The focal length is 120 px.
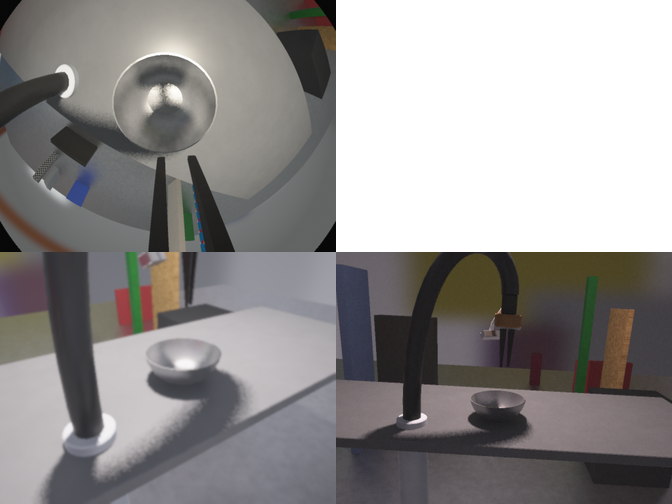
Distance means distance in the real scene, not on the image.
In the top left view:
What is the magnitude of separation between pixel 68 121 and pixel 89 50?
1499 millimetres

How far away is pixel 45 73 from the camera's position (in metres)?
0.20

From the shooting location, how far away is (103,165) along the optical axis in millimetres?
1511

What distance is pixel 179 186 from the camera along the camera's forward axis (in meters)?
1.48

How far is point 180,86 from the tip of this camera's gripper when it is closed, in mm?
173

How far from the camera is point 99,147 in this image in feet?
4.47

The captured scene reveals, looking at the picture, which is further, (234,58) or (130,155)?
(130,155)

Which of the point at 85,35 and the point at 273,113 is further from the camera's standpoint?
the point at 273,113

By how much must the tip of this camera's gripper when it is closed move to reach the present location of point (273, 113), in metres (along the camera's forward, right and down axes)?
(0.159, 0.311, -0.066)

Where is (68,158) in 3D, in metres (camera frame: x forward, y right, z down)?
(1.513, -1.730, 0.567)

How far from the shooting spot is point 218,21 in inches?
6.68

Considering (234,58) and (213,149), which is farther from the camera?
(213,149)

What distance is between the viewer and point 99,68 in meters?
0.22

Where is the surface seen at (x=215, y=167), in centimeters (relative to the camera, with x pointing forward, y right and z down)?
(35.3, 15.4, 13.4)

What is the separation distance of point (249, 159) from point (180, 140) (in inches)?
11.48

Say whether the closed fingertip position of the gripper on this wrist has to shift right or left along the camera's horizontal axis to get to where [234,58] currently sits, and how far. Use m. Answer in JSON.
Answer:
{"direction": "right", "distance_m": 0.137}

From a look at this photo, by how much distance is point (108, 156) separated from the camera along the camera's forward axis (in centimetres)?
142.7

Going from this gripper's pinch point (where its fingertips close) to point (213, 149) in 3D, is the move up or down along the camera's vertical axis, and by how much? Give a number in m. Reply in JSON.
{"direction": "down", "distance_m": 0.037}

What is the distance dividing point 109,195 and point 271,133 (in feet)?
8.66

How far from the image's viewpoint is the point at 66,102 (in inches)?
9.88

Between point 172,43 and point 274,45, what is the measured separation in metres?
0.28

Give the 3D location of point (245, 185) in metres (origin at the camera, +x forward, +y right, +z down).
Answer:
(0.422, 0.354, 0.270)

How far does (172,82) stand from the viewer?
23.4 centimetres

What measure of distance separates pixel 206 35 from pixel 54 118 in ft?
6.42

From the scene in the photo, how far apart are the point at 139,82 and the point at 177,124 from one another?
0.399ft
